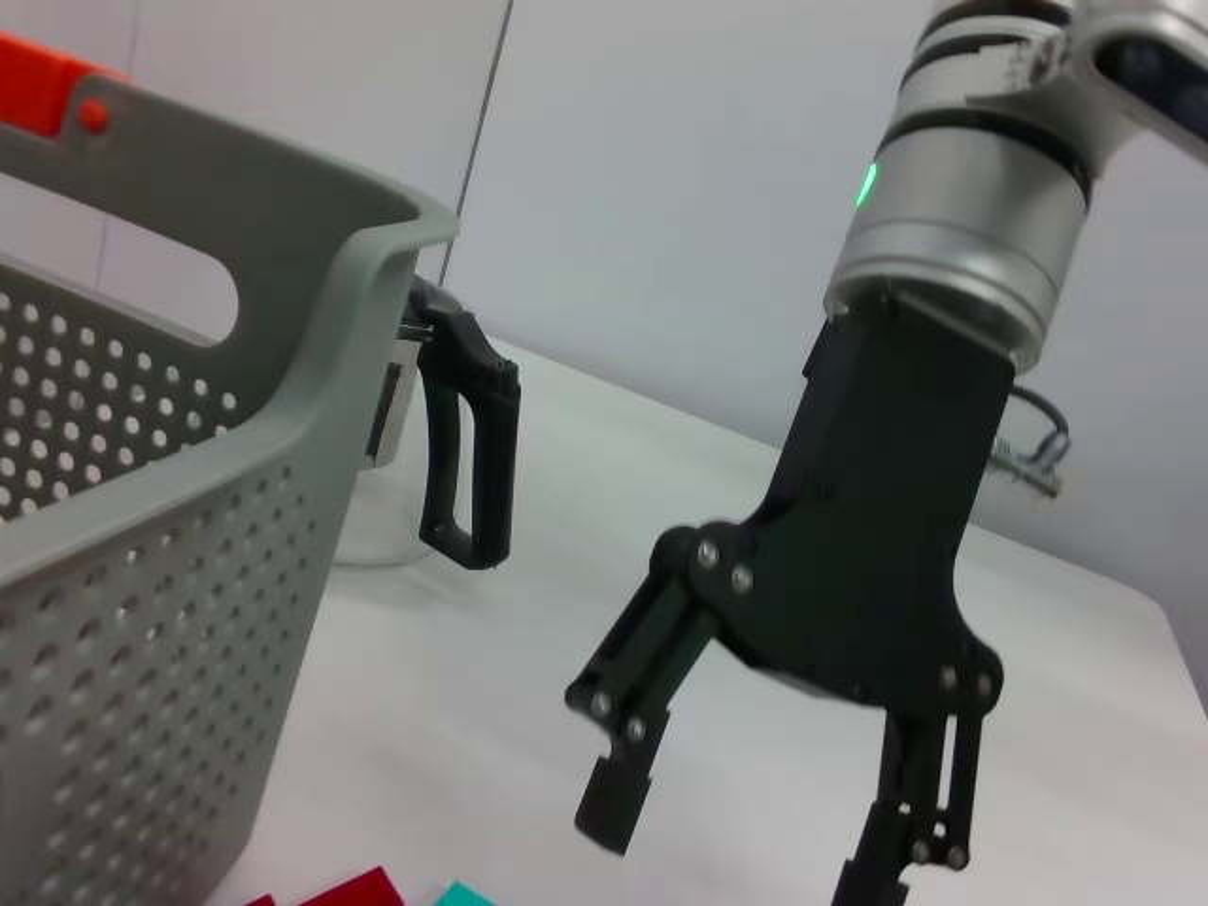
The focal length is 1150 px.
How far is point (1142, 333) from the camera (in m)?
0.787
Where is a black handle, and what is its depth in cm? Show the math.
Pixel: (459, 363)
Opposite edges: (463, 308), (474, 568)
Span in pixels = sqrt((474 - 463)**2 + (568 - 308)**2) = 260 px
Physical span ~ 11.1 cm
Depth = focal length * physical span / span in pixels = 1150 * 11.1 / 260 = 49.1 cm
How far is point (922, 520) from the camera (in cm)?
28.2
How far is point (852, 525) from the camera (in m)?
0.279
